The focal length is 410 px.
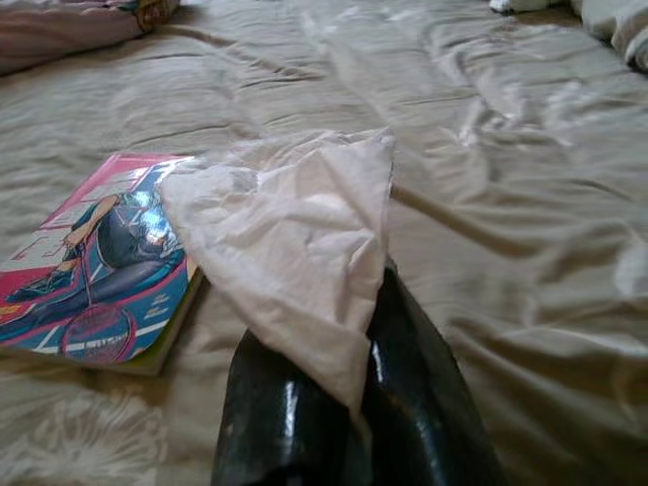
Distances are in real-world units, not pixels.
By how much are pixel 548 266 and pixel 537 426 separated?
0.11 m

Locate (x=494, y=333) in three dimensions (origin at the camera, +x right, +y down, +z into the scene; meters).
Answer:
(0.105, 0.057, 0.255)

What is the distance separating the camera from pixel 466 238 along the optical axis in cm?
31.3

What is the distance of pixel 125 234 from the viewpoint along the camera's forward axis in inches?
11.98

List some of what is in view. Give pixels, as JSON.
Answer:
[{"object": "crumpled white tissue", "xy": [294, 243]}]

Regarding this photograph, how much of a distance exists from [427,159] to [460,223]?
92 millimetres

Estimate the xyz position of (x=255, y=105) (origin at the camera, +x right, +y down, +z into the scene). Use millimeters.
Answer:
(-85, -161, 477)

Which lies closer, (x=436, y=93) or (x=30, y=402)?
(x=30, y=402)

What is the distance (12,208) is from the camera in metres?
0.34

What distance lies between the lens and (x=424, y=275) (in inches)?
11.28

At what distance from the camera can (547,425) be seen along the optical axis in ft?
0.77

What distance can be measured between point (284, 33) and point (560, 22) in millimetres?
431

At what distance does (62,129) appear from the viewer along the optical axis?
17.55 inches

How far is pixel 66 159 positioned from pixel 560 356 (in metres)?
0.46

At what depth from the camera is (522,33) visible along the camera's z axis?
0.61 meters

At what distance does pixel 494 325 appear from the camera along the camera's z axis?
25.9cm

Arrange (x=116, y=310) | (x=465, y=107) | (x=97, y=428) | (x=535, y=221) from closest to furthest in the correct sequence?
(x=97, y=428)
(x=116, y=310)
(x=535, y=221)
(x=465, y=107)

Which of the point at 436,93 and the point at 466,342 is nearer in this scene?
the point at 466,342
